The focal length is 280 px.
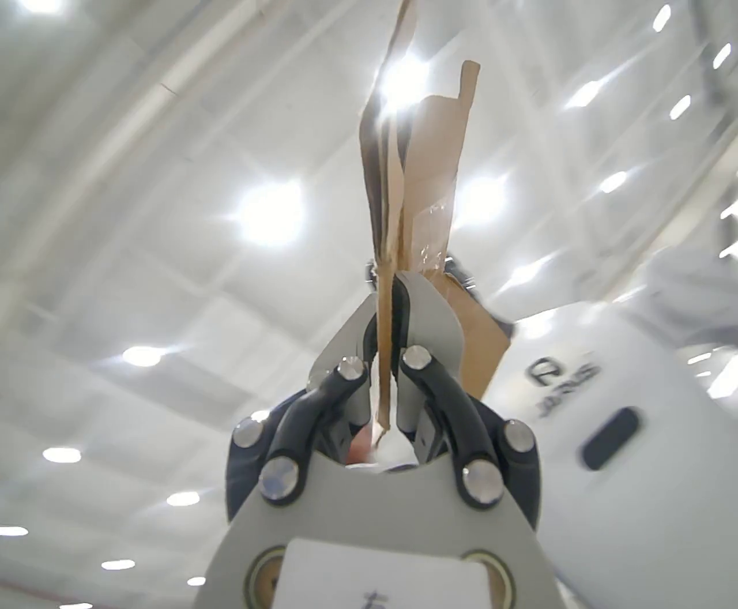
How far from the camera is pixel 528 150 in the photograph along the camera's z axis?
3931 mm

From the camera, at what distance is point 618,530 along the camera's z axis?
0.713 ft

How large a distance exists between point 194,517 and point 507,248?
22.678ft

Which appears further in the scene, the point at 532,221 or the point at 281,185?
the point at 532,221

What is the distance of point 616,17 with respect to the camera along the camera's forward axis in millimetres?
3018

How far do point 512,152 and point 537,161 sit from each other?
1.523ft

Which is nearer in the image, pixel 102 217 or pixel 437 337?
pixel 437 337

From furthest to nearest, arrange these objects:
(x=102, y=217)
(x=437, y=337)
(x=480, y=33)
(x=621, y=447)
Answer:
(x=102, y=217)
(x=480, y=33)
(x=621, y=447)
(x=437, y=337)

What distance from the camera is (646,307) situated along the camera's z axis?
0.342m

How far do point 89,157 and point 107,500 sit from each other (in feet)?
18.066

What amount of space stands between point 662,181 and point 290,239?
250.29 inches

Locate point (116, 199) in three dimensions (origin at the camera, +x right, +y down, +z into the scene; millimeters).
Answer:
(-3781, -1339, 3685)

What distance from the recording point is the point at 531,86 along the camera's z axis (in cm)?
347.7

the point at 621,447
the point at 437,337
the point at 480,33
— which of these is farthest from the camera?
the point at 480,33

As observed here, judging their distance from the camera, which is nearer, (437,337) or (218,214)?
(437,337)

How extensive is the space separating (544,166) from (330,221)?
3331 mm

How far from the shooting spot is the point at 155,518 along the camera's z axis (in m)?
4.283

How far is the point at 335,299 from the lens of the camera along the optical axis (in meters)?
5.016

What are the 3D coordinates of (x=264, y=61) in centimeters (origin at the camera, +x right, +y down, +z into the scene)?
(-134.5, -271.3, 309.6)

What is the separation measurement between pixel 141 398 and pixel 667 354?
6194 millimetres

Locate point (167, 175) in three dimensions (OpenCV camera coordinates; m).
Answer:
(-3.023, -1.679, 3.755)

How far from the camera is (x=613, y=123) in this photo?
12.842ft

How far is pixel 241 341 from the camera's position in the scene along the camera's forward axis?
4.806 m
